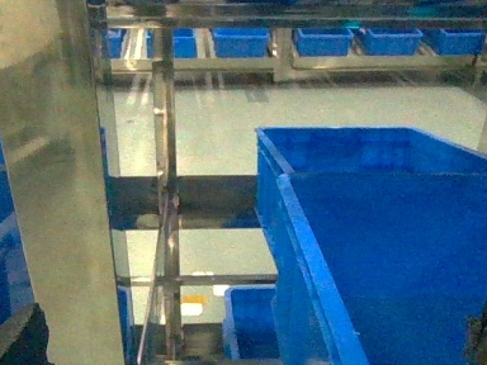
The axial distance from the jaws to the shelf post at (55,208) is 9.2cm.
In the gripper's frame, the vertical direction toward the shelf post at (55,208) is down.
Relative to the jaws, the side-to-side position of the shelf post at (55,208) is 6.9cm to the left.
